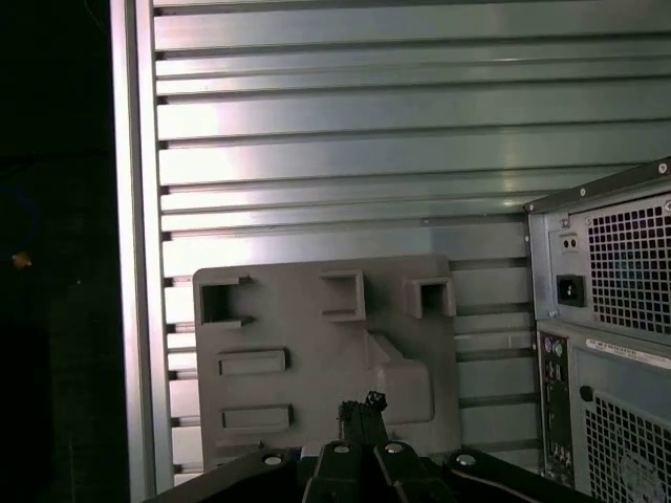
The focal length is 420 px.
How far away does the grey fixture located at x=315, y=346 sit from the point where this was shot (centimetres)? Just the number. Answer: 34.8
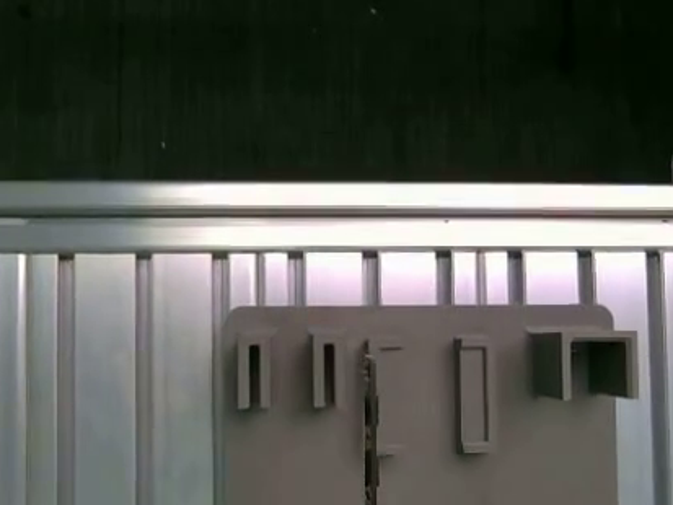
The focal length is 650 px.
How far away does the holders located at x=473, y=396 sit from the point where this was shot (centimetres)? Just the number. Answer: 32.4
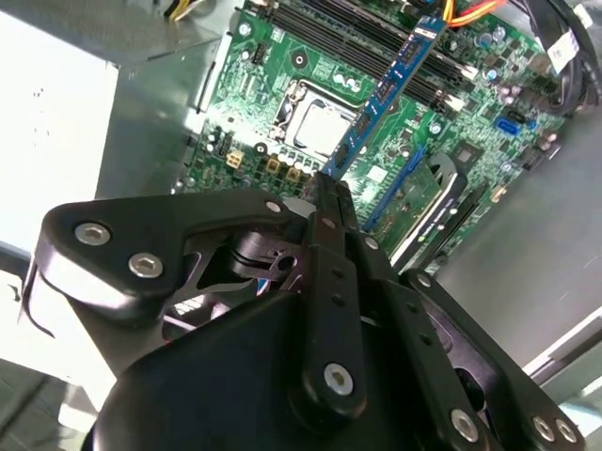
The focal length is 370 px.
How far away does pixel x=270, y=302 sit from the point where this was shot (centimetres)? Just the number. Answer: 8.5
